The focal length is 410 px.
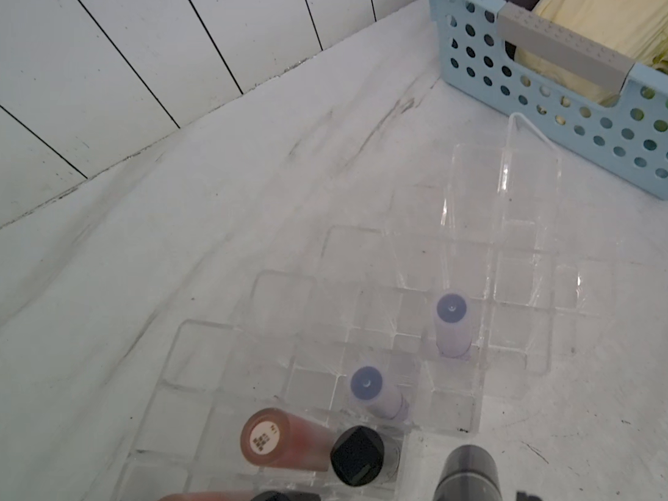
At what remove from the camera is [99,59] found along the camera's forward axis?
330mm

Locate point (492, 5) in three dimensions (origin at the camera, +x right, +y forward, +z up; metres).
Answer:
(0.088, 0.225, 0.126)

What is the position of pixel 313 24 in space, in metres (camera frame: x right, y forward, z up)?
(-0.011, 0.377, 0.174)

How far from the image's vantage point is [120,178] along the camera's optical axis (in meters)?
0.347

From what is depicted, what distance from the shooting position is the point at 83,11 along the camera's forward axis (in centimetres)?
31.0

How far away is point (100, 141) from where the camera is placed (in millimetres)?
360

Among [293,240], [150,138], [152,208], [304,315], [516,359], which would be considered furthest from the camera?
[150,138]

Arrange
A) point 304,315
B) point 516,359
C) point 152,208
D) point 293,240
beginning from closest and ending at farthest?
point 516,359, point 304,315, point 293,240, point 152,208

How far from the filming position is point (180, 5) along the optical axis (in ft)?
1.084

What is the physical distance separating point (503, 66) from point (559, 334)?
0.164m

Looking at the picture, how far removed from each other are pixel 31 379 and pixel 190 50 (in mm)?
227

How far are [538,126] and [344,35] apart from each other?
199 millimetres

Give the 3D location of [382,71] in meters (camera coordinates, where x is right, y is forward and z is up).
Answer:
(0.041, 0.335, 0.129)

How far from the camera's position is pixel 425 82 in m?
0.320

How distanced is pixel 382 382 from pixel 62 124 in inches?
11.69

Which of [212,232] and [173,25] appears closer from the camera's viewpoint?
[212,232]

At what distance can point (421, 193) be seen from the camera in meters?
0.276

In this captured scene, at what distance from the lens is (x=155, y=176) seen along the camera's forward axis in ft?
1.116

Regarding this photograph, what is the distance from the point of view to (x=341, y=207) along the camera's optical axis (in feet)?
0.947

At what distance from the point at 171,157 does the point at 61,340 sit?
0.132m

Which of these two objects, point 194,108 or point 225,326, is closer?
point 225,326

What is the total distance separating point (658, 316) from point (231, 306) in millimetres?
258

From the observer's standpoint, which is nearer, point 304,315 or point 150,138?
point 304,315
